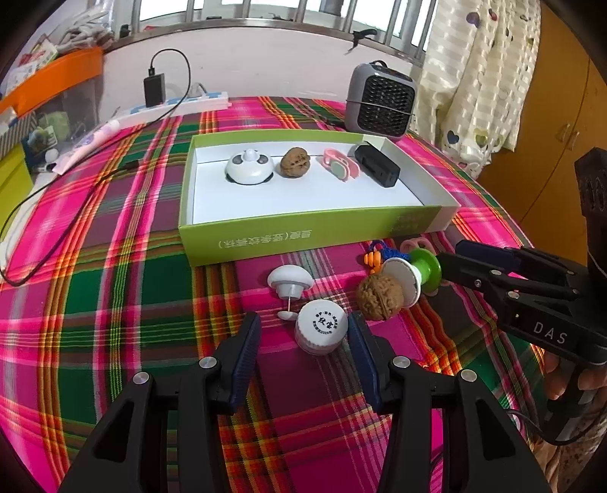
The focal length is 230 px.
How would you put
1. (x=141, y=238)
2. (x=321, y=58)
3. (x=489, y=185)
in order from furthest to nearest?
(x=489, y=185) > (x=321, y=58) > (x=141, y=238)

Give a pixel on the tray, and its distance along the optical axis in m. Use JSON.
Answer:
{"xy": [304, 235], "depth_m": 0.151}

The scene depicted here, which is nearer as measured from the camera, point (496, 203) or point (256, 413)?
point (256, 413)

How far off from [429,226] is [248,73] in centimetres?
56.2

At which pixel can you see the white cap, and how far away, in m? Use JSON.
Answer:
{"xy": [321, 326], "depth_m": 0.114}

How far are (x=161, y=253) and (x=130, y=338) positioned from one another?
6.5 cm

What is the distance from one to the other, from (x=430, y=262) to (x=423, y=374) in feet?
0.303

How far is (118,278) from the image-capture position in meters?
0.126

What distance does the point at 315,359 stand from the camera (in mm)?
120

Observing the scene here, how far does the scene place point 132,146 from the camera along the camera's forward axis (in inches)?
9.77

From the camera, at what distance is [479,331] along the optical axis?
142 millimetres

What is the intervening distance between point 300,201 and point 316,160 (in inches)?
3.28

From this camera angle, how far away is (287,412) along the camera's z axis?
99 millimetres

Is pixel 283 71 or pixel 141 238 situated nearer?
pixel 141 238

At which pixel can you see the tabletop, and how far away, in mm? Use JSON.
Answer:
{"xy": [114, 303], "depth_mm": 115}

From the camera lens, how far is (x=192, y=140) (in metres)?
0.189

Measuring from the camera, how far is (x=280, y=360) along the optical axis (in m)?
0.117

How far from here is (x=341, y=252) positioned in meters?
0.172

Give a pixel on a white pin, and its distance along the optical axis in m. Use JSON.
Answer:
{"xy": [290, 283], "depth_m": 0.127}

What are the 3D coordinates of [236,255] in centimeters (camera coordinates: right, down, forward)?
(-4.3, -0.2, 14.6)

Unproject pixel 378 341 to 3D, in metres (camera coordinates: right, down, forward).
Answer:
(0.032, 0.035, 0.091)

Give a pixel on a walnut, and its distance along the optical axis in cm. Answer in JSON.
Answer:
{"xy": [379, 298], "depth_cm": 12.6}
